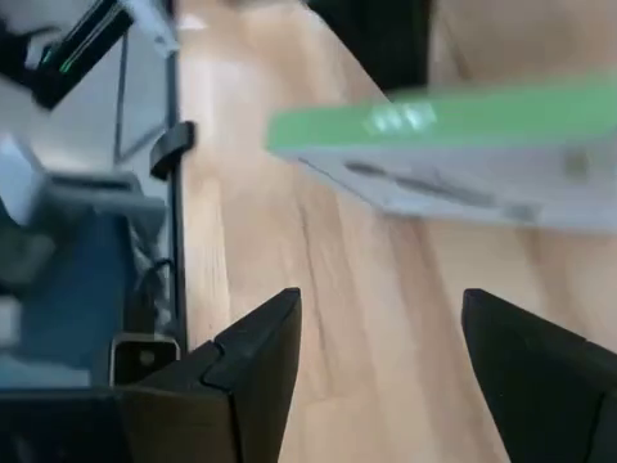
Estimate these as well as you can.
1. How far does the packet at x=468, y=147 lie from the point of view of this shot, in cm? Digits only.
10.9
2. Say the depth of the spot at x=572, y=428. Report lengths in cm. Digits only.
6.1
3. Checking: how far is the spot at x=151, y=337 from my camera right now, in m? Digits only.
0.274
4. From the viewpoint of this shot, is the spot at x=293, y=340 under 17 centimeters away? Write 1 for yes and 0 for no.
1
